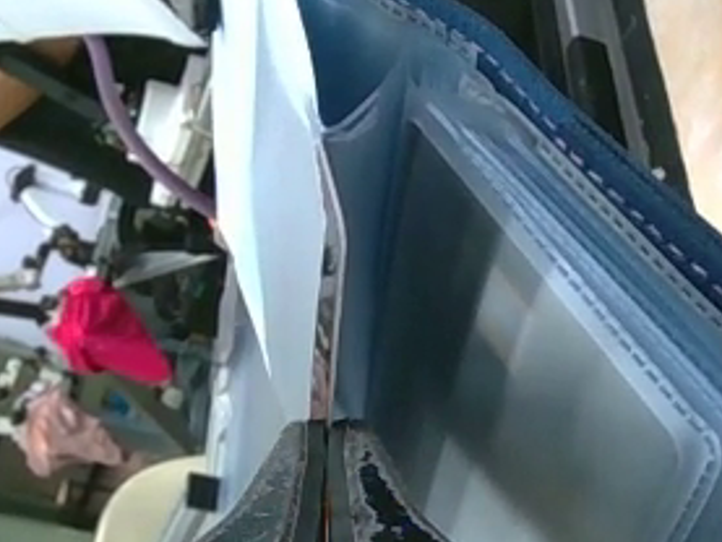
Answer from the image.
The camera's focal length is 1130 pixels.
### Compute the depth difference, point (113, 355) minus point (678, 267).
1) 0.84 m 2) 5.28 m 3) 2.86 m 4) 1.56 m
3)

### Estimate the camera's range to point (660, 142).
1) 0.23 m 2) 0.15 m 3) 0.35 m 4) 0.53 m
3)

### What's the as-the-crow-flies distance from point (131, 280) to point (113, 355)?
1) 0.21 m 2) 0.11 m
1)

